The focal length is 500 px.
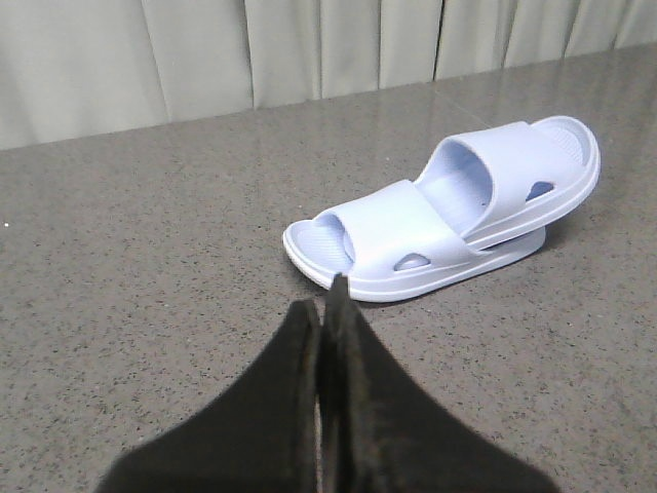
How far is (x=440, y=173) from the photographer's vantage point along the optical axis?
1.480 ft

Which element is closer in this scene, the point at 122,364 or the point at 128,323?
the point at 122,364

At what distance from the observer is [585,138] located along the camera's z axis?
430 mm

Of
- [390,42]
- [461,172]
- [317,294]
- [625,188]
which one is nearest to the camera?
[317,294]

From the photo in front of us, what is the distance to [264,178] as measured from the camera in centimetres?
55.7

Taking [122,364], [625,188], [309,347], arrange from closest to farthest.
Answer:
1. [309,347]
2. [122,364]
3. [625,188]

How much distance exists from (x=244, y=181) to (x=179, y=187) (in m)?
0.070

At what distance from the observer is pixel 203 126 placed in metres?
0.661

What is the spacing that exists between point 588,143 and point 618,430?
9.06 inches

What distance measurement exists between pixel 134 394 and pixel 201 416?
0.989 ft

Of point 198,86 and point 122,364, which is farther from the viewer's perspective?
point 198,86

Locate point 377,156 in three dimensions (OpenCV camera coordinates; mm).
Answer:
(56, -79, 590)

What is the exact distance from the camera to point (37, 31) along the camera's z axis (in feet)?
1.863

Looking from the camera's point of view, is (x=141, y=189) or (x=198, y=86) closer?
(x=141, y=189)

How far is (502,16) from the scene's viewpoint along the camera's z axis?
0.783m

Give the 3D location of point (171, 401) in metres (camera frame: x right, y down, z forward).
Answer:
(-0.103, 0.116, 0.331)

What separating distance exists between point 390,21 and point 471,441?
71.8 cm

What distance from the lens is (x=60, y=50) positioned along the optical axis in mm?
586

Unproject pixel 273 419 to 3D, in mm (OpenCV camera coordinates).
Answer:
(-8, 27, 69)

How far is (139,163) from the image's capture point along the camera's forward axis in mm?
587

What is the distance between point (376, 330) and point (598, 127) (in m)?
0.448

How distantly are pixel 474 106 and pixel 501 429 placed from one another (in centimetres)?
49.2

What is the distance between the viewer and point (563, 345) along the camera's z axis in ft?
1.192
